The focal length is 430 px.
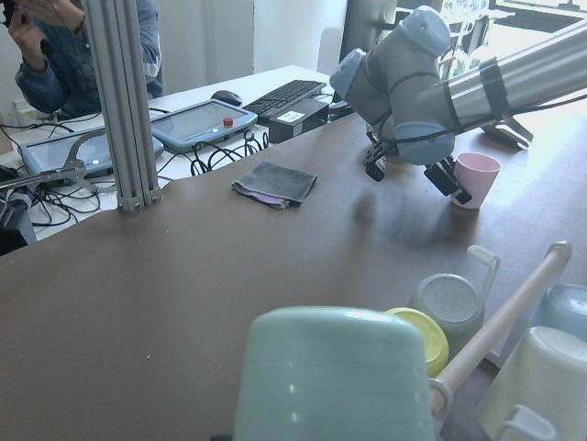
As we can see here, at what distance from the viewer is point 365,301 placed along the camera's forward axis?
1.888ft

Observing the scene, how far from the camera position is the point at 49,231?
83.2 centimetres

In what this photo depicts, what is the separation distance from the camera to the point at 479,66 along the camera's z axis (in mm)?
549

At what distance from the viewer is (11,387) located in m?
0.44

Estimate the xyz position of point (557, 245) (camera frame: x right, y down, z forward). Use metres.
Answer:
(0.247, 0.021, 0.400)

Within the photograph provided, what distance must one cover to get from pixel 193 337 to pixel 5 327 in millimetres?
222

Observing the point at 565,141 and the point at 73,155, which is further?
the point at 565,141

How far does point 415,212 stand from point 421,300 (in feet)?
1.45

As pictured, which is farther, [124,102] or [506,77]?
[124,102]

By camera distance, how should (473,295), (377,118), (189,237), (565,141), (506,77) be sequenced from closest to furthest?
(473,295) < (506,77) < (189,237) < (377,118) < (565,141)

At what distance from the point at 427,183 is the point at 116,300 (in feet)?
2.04

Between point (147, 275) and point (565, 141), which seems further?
point (565, 141)

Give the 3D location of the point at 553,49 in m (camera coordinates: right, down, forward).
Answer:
(0.301, -0.201, 0.492)

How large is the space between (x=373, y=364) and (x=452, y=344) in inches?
10.65

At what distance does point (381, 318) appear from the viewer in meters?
0.11

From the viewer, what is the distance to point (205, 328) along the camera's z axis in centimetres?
52.1

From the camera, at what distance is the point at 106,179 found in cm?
100.6

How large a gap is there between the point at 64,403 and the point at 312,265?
0.35 metres

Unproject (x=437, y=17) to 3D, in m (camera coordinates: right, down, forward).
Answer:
(0.204, -0.292, 0.608)

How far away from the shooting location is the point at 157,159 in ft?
3.65

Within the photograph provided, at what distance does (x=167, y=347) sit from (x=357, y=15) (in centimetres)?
92.9

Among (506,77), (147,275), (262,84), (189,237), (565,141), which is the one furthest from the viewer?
(262,84)

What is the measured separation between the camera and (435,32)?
0.60 meters
